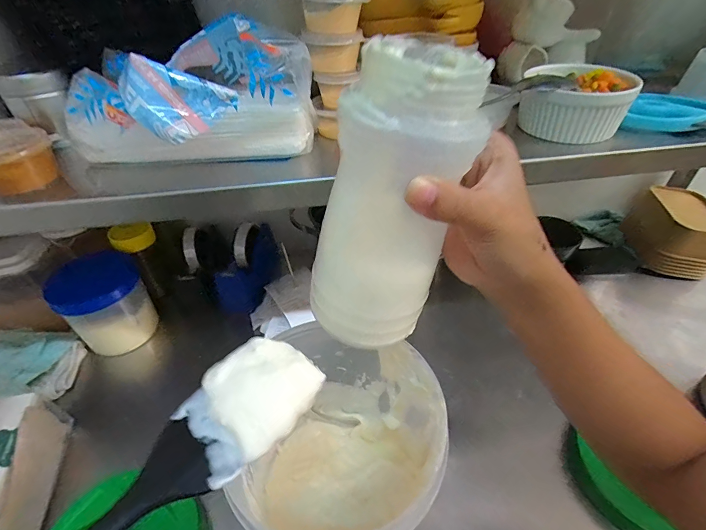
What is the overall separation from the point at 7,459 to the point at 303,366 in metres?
0.432

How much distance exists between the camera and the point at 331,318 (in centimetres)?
21.6

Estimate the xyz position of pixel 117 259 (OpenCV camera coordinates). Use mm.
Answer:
(-377, -9, 595)

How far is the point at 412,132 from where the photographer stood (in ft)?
0.486

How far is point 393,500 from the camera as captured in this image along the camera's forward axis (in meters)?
0.342

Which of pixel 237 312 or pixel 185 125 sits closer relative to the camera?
pixel 185 125

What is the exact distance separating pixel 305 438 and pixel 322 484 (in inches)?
2.11

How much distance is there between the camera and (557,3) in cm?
40.2

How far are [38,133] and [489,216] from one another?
1.206 ft

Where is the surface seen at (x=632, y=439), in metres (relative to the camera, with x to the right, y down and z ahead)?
(0.194, 0.121, 0.258)

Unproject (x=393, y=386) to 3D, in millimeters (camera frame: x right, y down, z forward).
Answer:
(38, 114, 348)

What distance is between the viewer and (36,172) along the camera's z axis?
312 millimetres

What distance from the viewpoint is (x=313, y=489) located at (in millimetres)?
353

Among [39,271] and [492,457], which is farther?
[39,271]

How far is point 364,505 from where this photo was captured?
344 mm

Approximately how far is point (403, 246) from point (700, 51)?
1.437ft

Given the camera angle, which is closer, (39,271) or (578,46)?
(578,46)

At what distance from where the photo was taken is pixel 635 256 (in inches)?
26.73

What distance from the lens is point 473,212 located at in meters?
0.167

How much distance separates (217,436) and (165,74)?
24.5cm

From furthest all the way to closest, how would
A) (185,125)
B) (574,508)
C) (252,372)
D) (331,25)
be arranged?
1. (574,508)
2. (331,25)
3. (185,125)
4. (252,372)

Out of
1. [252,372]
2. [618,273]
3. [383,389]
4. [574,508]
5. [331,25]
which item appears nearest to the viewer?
[252,372]

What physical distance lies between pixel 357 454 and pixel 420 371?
171 millimetres
